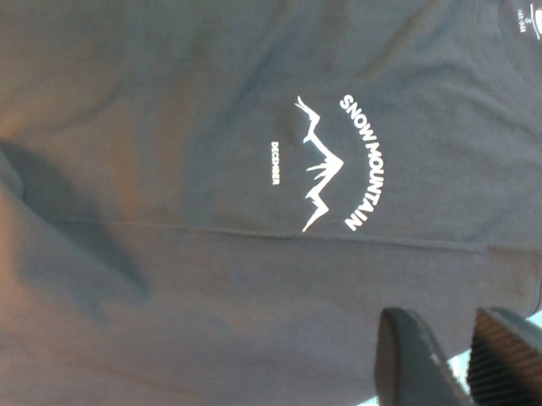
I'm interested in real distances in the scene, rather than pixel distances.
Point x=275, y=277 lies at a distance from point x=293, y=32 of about 16.4 centimetres.
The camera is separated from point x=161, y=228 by 29.9 centimetres.
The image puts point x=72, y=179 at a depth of 30.0 centimetres.
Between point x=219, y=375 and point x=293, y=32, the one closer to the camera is point x=219, y=375.
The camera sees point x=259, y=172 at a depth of 31.7 centimetres.
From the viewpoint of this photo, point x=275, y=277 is 30.1 centimetres away.
